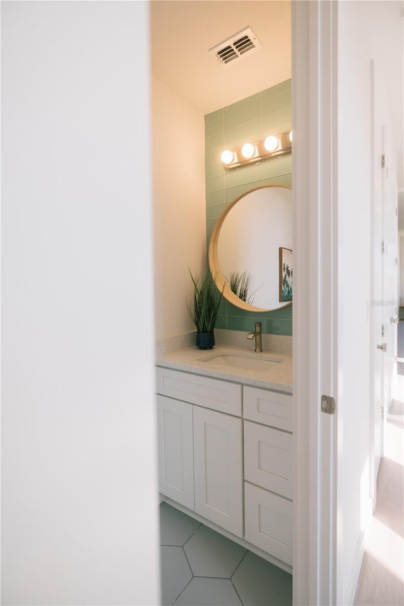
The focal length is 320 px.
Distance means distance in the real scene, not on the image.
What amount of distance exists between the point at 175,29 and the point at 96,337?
6.23 feet

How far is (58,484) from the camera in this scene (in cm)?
21

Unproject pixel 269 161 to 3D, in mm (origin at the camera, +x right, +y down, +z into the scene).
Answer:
(432, -898, 2008)

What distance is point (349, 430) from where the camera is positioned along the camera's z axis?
3.84 feet

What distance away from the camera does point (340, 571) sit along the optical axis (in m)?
1.04

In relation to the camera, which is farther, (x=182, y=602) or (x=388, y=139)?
(x=388, y=139)

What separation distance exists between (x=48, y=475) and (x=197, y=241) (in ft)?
7.05

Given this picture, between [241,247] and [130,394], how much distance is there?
200 cm

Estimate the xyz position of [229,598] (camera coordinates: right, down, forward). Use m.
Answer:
(0.11, 1.21, 1.29)

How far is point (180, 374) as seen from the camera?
1.71 metres

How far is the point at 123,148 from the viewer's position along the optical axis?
26 cm

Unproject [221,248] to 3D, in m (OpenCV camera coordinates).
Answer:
(0.14, -0.39, 2.27)

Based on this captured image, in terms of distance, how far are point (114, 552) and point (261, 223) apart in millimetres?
2049

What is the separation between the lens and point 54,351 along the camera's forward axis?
0.69 feet

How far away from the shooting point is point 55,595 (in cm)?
21

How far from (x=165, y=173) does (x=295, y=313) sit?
54.9 inches

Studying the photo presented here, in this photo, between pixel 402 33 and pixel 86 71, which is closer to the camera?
pixel 86 71

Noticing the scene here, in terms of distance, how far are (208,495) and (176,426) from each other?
0.37 meters

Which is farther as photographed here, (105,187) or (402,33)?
(402,33)

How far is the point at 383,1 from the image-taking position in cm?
146

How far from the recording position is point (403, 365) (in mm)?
4727

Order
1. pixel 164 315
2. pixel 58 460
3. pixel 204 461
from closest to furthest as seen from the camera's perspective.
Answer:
1. pixel 58 460
2. pixel 204 461
3. pixel 164 315

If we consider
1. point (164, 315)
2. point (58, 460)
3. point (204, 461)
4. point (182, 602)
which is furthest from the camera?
point (164, 315)
